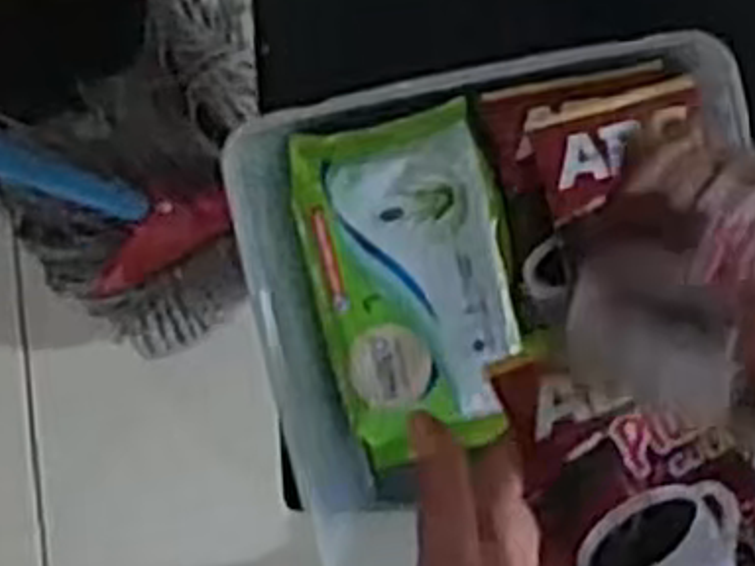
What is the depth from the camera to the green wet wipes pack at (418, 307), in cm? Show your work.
Edge pixels: (402, 116), (477, 445)
True size across the view ~ 13.6 cm
Size in the image = sqrt((477 - 402)**2 + (445 - 116)**2) = 337 px
Focal length ~ 1350 px
Depth = focal length * true size / size in the image = 1350 * 13.6 / 337 = 54.5 cm
